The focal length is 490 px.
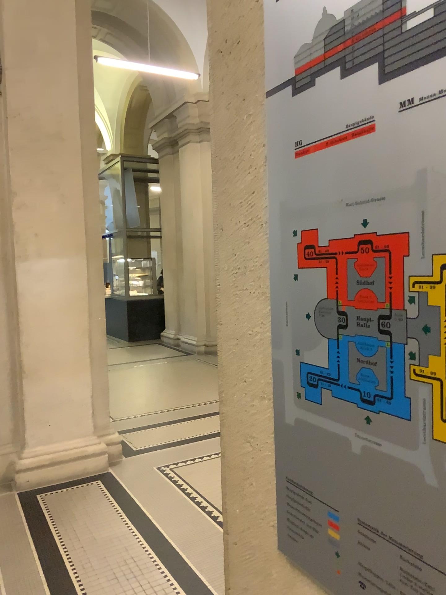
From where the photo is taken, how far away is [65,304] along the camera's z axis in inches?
156

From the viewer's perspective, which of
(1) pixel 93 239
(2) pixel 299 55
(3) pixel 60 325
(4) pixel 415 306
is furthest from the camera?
(1) pixel 93 239

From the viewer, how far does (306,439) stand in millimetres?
726

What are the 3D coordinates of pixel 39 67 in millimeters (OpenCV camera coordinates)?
(-1398, -1711, 3789)

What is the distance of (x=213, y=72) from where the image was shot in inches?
36.2

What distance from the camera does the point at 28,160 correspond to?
3760mm

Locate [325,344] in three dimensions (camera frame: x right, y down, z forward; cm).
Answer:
(14, 7, 68)

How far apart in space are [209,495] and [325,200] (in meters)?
3.33

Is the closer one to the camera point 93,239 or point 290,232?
point 290,232

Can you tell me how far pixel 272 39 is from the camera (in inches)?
29.5

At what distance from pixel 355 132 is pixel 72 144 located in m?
3.70

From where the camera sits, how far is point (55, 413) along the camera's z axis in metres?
3.93

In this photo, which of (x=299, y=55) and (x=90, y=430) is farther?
(x=90, y=430)

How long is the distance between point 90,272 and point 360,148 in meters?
3.81

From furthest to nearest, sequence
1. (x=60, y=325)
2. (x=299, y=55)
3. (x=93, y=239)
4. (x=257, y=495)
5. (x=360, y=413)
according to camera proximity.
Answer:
(x=93, y=239), (x=60, y=325), (x=257, y=495), (x=299, y=55), (x=360, y=413)

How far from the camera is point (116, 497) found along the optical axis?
3508 mm

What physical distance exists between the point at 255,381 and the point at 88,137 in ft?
12.1

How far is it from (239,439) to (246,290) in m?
0.28

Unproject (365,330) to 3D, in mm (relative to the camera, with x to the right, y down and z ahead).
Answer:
(176, 48, 612)

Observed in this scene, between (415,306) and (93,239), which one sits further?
(93,239)

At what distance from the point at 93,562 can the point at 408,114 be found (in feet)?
9.69

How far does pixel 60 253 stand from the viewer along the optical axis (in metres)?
3.92

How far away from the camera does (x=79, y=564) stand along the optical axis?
2746 millimetres
